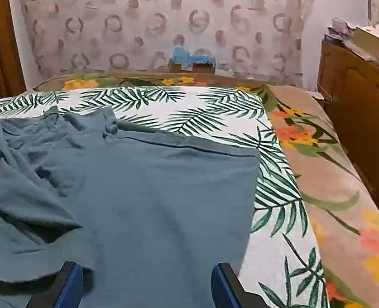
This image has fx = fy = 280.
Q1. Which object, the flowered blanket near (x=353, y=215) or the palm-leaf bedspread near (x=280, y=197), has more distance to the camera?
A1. The flowered blanket

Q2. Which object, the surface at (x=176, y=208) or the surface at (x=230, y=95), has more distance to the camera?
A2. The surface at (x=230, y=95)

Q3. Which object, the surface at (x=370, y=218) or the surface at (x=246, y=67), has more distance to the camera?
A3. The surface at (x=246, y=67)

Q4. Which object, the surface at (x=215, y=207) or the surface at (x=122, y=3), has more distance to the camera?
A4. The surface at (x=122, y=3)

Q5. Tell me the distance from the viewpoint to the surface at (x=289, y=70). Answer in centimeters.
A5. 204.4 cm

